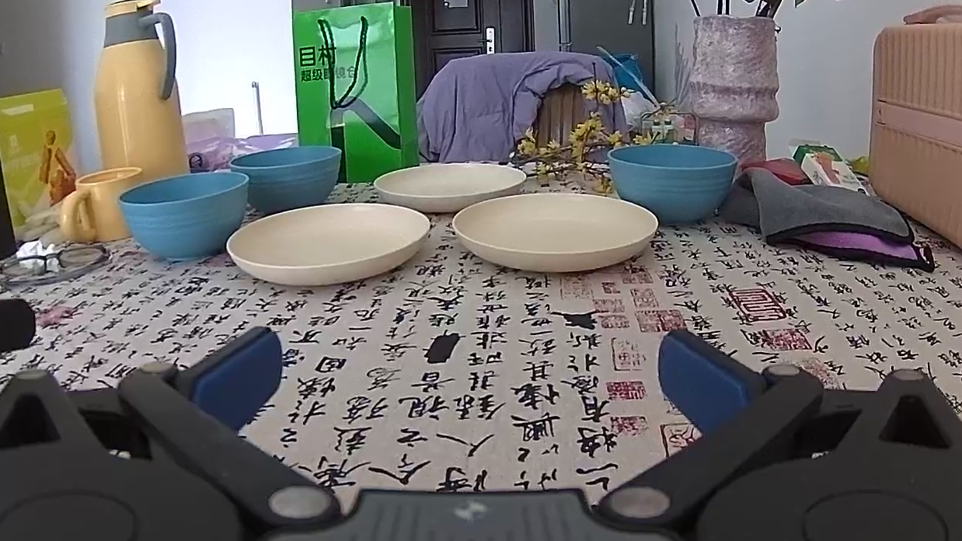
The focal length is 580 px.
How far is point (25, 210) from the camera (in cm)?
62.8
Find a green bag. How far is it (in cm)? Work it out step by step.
Pixel: (352, 54)
Edge pixels: (297, 96), (414, 90)
Size in the image = √((414 - 297)² + (96 - 90)²) = 117 px
Actual size ≈ 18.5 cm
Distance from the camera = focal length · actual size / size in the image = 580 · 18.5 / 117 = 91.7 cm
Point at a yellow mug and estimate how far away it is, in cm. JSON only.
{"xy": [88, 212], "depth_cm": 60.4}
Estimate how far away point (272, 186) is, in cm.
66.2
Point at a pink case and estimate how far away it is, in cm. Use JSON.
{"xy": [943, 145], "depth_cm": 46.2}
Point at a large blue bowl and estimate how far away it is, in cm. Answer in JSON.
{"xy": [179, 216], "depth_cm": 50.6}
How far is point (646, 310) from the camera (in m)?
0.412
